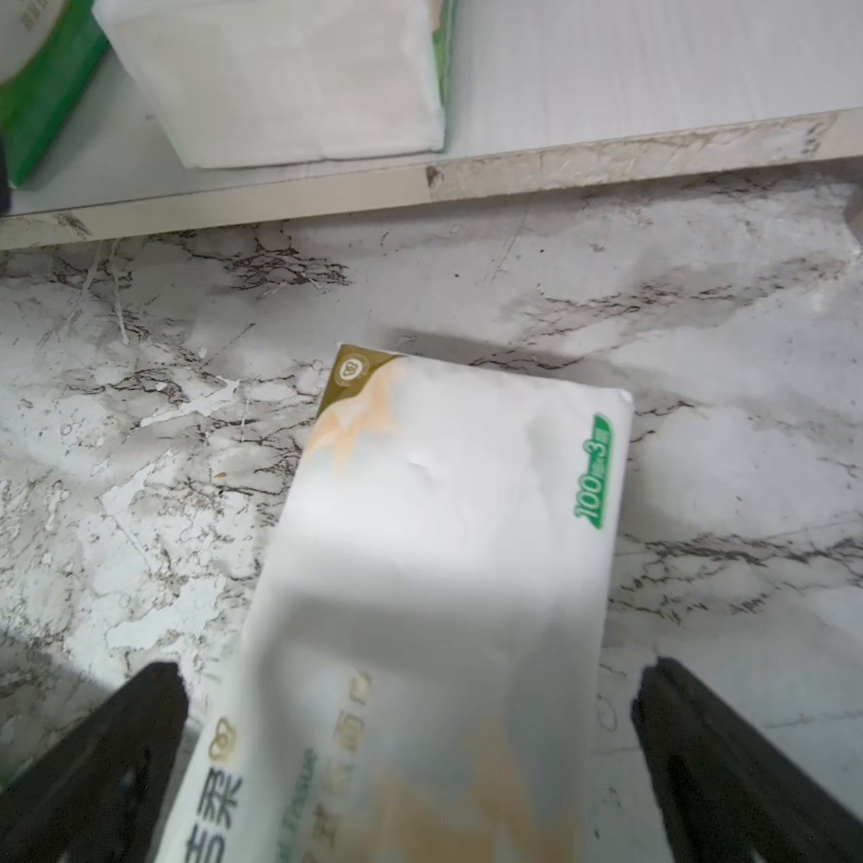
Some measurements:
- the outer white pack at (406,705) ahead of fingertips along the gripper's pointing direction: 6 millimeters
